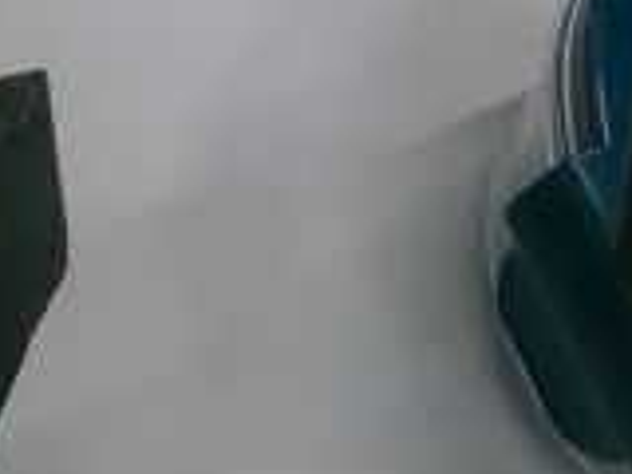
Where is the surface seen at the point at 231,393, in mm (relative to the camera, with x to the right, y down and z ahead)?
(-17, 30, 170)

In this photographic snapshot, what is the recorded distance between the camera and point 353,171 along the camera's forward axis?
0.658 ft

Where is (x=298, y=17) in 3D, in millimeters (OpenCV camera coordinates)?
(-5, -56, 214)

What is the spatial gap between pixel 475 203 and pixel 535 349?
66 mm

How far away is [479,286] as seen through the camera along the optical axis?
20.0cm

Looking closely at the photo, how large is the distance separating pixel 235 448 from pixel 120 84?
0.082 m

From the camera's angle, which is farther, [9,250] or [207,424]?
[207,424]

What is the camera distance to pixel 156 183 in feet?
0.598

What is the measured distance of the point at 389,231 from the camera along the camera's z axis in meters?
0.197

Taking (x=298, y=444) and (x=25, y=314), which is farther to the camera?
(x=298, y=444)

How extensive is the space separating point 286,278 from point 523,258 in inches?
2.23

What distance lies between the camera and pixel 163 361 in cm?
16.8

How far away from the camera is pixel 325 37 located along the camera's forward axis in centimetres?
21.4

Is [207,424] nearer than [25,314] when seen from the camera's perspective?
No

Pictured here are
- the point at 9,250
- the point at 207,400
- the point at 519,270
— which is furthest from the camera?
the point at 207,400

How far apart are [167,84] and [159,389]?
0.228 ft

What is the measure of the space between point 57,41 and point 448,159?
0.318 ft

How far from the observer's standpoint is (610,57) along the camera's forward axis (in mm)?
149

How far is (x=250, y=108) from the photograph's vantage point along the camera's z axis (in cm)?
19.8

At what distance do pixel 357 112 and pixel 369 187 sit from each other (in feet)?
0.067

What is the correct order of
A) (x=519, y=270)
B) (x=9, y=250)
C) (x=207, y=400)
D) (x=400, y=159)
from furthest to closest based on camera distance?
(x=400, y=159) → (x=207, y=400) → (x=519, y=270) → (x=9, y=250)

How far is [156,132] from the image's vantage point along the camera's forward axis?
0.614 ft

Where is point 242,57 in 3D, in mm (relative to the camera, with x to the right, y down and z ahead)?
(-18, -43, 203)
